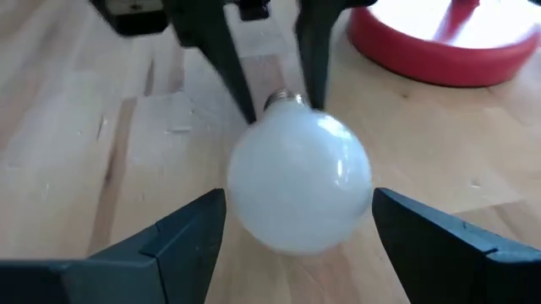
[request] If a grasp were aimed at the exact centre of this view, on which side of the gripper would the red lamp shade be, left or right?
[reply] right
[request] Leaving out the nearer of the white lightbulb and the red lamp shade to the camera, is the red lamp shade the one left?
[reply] yes
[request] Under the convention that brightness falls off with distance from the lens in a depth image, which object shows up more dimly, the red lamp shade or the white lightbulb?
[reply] the red lamp shade
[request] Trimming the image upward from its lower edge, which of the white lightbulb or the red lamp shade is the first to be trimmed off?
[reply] the white lightbulb
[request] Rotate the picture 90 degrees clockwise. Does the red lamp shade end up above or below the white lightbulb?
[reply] below
